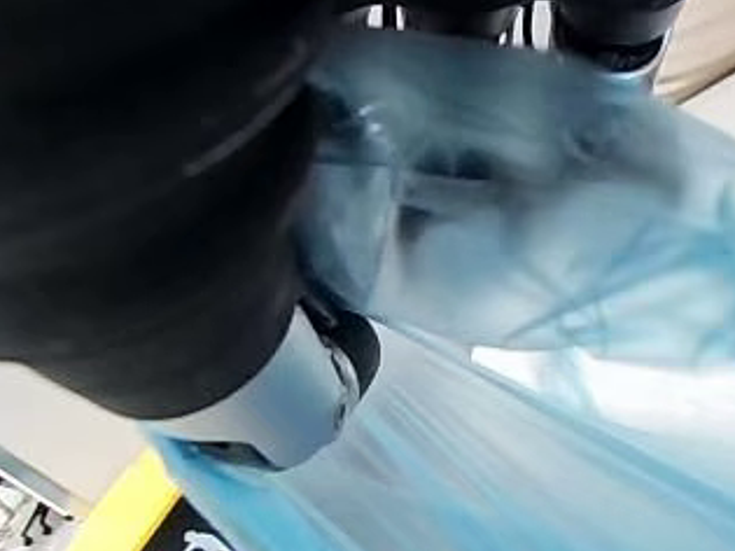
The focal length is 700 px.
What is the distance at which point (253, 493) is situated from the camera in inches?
4.80

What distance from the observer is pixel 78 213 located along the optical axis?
0.187 feet

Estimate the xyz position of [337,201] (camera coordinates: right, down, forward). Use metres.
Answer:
(-0.005, -0.011, 0.103)

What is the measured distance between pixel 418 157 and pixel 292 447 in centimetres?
5.0

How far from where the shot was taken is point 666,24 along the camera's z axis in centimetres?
9.8

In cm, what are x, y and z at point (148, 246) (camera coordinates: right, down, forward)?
(-1.9, -0.3, 6.2)

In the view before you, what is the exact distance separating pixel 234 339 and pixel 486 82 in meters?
0.046

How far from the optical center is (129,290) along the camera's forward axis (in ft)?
0.211

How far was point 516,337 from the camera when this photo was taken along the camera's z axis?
5.10 inches

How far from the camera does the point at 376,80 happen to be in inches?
3.49

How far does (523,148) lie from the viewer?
3.97 inches

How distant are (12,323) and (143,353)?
0.013m

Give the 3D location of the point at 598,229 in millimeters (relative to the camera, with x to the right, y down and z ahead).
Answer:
(43, -8, 128)

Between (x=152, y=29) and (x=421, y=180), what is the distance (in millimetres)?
56

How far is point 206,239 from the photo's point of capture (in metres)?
0.065

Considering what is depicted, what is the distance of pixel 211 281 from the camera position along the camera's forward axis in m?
0.070

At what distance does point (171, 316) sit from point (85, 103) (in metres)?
0.024
